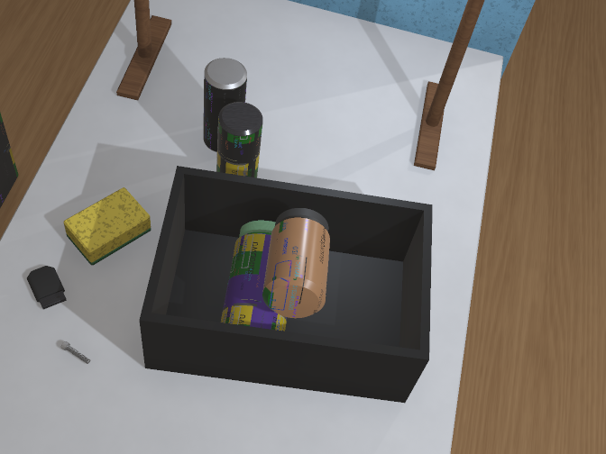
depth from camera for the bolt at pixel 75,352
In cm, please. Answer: around 93.8 cm
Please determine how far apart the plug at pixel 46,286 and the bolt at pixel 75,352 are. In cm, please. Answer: around 9.1 cm
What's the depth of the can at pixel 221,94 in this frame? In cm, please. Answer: around 102.3 cm
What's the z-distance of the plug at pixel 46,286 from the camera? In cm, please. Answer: around 97.5 cm
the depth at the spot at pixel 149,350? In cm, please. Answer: around 90.3 cm
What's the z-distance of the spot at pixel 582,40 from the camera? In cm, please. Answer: around 242.6 cm
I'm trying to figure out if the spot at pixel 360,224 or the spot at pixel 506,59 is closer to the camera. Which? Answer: the spot at pixel 360,224
